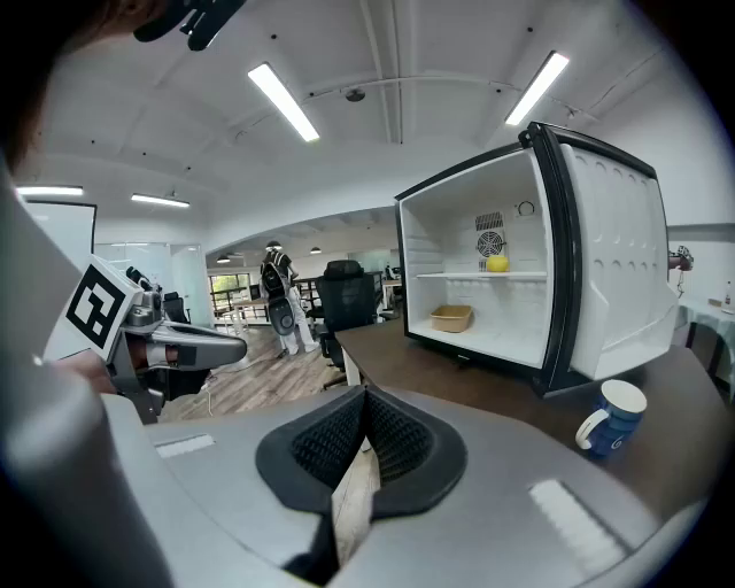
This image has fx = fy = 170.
Estimate, in the real 3D scene, the distance from pixel <388, 404> to pixel <361, 210>. 313 centimetres
Please determine how far apart pixel <286, 151> and pixel <416, 281> are. 369 centimetres
Pixel <286, 151> or pixel <416, 281>: which one is farther away from the camera? pixel <286, 151>
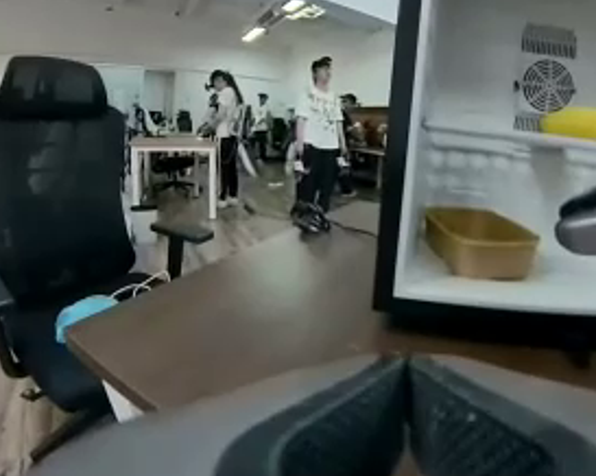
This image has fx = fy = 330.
Estimate, in the real 3D scene, the distance from pixel <147, 9> to pixel <559, 79>. 527 centimetres
Please determine how far apart pixel <437, 274> and pixel <404, 217> are. 9 centimetres
Pixel <559, 79> or pixel <147, 9>: which one is farther away from the camera? pixel <147, 9>
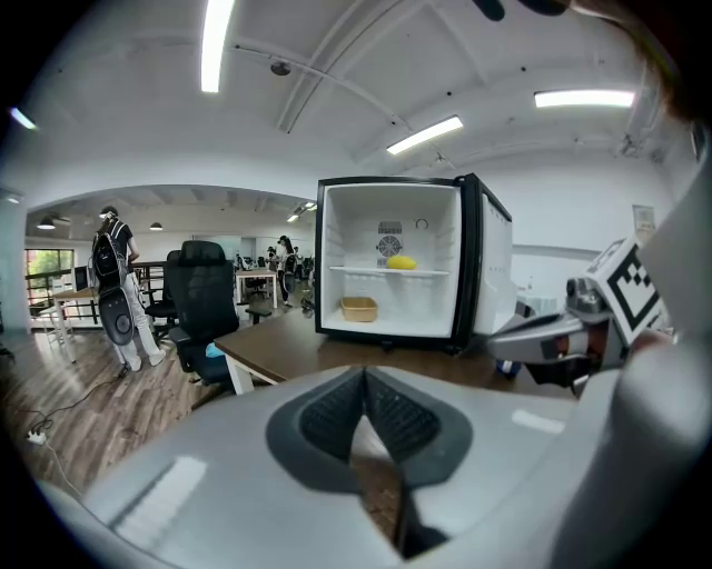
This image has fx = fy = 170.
Estimate, in the real 3D scene, the distance from pixel <325, 156> to pixel <386, 256>. 332 centimetres
Please determine how far apart pixel <274, 303> and pixel <274, 326> are. 305 centimetres
Pixel <225, 187> or pixel <258, 215>: which one is farther away from the camera? pixel <258, 215>
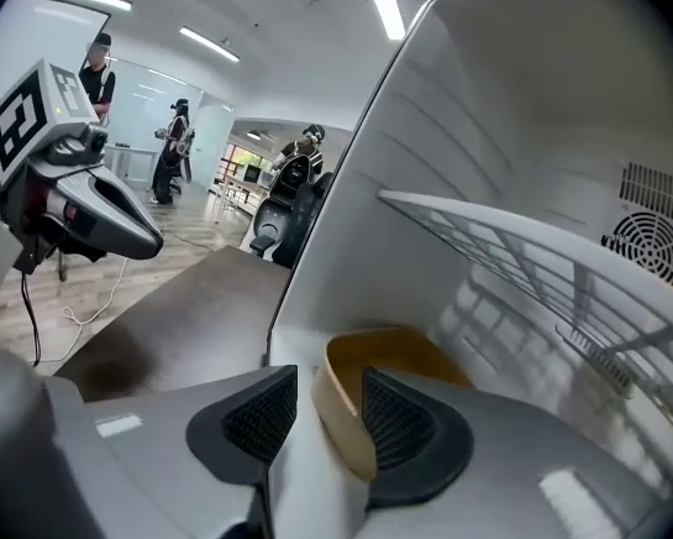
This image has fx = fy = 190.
Estimate, in the real 3D scene, the distance from pixel <237, 312> to pixel <280, 362>. 14 centimetres
Please determine how far apart pixel <306, 296> and pixel <340, 176> are. 12 centimetres
Pixel <280, 362> or pixel <306, 296>: which one is farther away from the camera? pixel <306, 296>
